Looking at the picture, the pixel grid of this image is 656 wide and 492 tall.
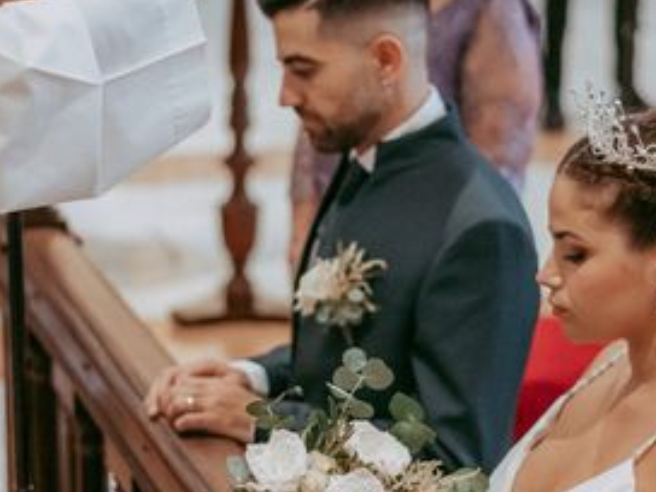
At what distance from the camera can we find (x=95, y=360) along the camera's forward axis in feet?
13.9

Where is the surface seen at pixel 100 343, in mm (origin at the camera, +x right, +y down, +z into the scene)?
(-409, 175, 4270)

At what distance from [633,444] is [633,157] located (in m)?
0.37

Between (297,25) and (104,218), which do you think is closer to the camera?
(297,25)

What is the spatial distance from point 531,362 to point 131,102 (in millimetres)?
2012

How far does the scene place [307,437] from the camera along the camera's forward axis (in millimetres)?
2991

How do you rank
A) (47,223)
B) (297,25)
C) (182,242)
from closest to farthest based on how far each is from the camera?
1. (297,25)
2. (47,223)
3. (182,242)

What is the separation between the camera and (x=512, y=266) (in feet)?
11.9

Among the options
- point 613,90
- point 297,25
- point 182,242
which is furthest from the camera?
point 613,90

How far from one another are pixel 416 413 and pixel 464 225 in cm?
74

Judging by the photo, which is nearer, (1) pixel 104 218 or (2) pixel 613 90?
(1) pixel 104 218

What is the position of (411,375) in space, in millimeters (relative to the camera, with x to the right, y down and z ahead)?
(131, 203, 3739)

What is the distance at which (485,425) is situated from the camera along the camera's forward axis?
3.62 m

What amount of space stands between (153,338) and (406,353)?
0.67 metres

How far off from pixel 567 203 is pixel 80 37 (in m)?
0.67

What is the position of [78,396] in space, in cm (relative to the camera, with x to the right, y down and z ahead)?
(-47, 28, 448)

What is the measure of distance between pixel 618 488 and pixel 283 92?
102 centimetres

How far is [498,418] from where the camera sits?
365 centimetres

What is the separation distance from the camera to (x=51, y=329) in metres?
4.61

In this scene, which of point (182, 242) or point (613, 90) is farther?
point (613, 90)

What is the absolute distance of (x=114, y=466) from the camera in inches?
169

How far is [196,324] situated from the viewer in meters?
7.77

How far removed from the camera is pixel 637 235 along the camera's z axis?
3.07 m
